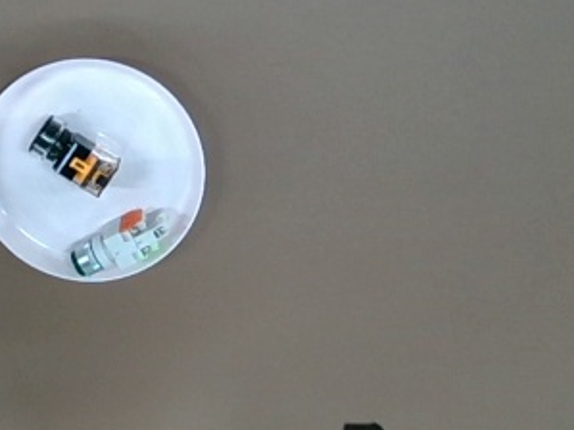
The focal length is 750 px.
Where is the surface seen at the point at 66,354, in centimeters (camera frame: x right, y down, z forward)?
(-19.4, 12.3, 64.0)

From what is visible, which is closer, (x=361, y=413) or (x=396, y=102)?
(x=396, y=102)

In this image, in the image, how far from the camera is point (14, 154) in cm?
57.1

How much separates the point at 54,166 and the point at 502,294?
0.40 metres

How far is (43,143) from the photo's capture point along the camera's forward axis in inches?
21.70

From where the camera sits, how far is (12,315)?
621 mm

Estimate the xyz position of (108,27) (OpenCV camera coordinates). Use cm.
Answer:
(-13.7, -14.5, 55.4)

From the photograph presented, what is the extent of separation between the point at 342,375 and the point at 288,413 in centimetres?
6.1

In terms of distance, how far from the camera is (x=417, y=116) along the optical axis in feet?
2.02

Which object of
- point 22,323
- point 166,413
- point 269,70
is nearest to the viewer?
point 269,70

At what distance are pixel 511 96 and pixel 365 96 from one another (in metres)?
0.12

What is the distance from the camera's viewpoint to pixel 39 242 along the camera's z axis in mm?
597

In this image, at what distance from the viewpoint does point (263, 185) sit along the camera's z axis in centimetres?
61.6

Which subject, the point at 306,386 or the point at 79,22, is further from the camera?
the point at 306,386

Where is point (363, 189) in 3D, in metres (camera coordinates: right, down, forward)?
(0.061, -0.022, 0.631)

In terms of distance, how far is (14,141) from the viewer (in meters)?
0.57

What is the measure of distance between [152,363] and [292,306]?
13.4 cm

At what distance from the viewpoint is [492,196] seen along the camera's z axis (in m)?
0.65

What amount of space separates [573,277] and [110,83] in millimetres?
430

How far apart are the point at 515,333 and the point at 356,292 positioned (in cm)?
15.0

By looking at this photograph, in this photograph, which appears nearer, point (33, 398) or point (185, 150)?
point (185, 150)

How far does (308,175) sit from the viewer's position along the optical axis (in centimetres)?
61.9

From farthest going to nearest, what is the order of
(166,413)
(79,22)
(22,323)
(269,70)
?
1. (166,413)
2. (22,323)
3. (269,70)
4. (79,22)
